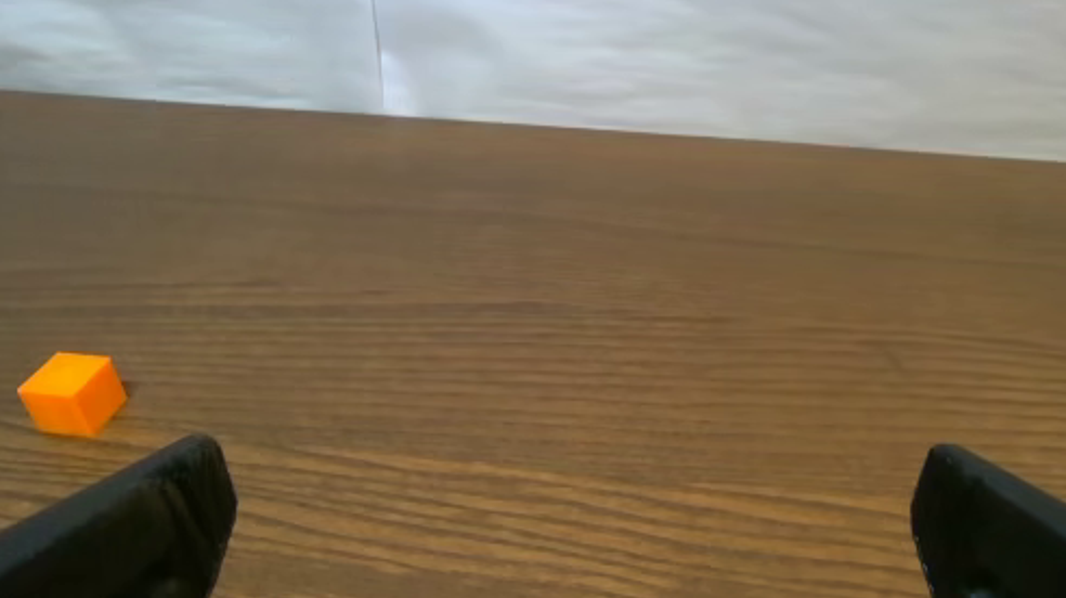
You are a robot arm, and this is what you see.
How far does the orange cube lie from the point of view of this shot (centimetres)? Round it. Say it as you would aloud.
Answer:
Thirty-one centimetres.
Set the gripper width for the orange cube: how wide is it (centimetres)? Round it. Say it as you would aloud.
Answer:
Four centimetres.
